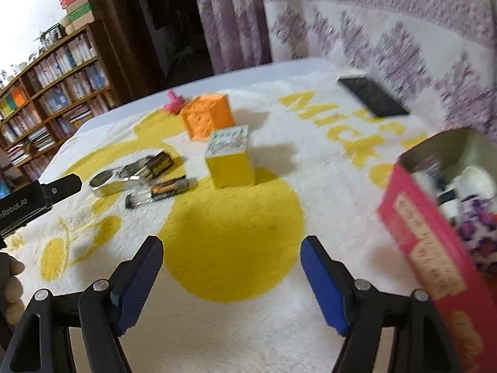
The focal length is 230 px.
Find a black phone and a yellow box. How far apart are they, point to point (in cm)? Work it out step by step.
Black phone: at (372, 96), depth: about 32.3 cm
Yellow box: at (231, 158), depth: about 21.9 cm
Gap in the image plane: about 28.0 cm
Depth gap = 32.3 - 21.9 = 10.4 cm
Straight-line distance = sqrt(gap in the image plane^2 + depth gap^2) = sqrt(28.0^2 + 10.4^2) = 29.9 cm
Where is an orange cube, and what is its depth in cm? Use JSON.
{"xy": [208, 116], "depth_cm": 29.6}
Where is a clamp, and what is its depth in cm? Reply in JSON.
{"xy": [125, 175], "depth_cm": 28.6}
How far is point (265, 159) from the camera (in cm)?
26.6
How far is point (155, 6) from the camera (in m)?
2.57
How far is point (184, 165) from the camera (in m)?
0.29
